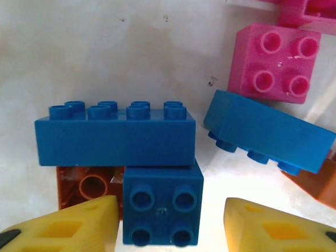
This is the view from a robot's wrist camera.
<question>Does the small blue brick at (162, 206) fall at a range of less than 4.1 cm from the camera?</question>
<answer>no</answer>
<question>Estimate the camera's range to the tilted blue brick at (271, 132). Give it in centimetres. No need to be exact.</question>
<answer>9 cm</answer>
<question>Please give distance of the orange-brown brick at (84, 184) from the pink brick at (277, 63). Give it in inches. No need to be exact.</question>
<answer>4 in</answer>
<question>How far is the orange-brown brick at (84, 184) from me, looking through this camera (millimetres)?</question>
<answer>104 mm</answer>
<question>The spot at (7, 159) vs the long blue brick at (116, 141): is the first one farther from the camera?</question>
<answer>yes</answer>
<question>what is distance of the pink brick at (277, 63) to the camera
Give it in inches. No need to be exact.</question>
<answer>4 in</answer>
